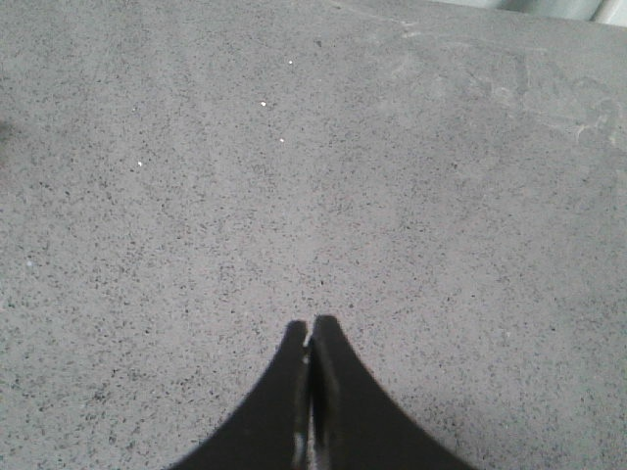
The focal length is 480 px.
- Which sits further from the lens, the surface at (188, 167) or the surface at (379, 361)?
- the surface at (188, 167)
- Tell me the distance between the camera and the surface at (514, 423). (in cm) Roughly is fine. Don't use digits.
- thirty-one centimetres
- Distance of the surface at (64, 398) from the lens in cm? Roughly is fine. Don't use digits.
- twenty-nine centimetres
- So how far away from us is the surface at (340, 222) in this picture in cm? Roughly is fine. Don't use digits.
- thirty-nine centimetres
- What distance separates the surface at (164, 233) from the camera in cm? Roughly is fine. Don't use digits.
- thirty-six centimetres
